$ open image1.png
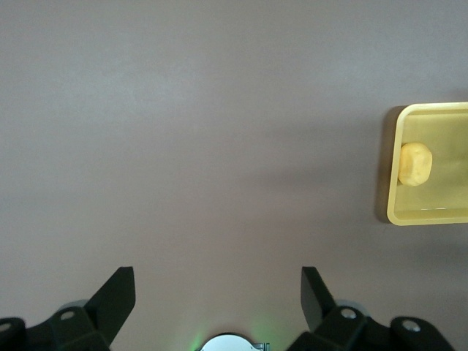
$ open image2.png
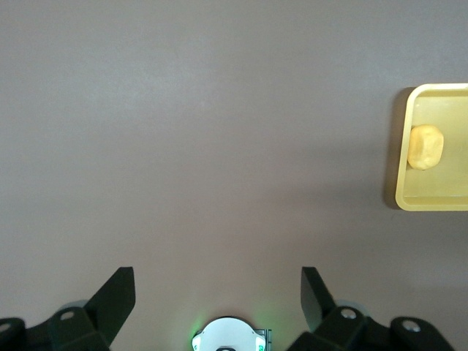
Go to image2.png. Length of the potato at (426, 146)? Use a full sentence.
Tip to tip, the potato at (426, 146) measures about 3.5in.

